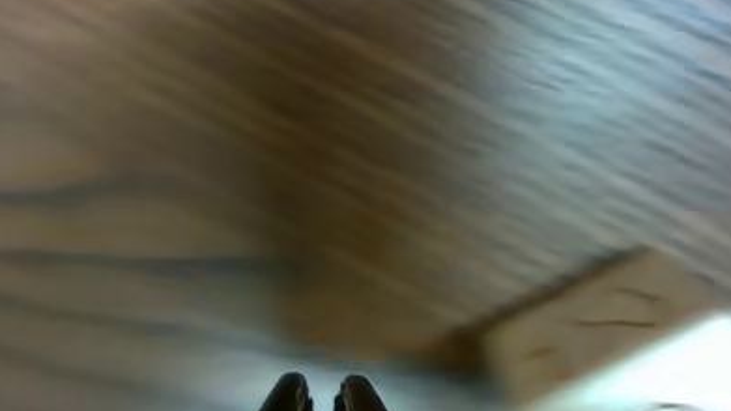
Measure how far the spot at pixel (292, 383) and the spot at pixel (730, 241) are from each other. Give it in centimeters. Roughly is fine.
Around 7 cm, point to point.
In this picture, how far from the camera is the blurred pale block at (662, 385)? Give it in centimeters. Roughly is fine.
It's 9 cm away.
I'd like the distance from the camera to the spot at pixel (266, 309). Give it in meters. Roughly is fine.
Close to 0.11 m.
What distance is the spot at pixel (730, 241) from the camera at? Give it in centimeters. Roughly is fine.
Depth: 10 cm.
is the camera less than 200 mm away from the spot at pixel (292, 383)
yep
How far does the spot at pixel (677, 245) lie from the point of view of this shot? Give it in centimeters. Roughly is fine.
10 cm.
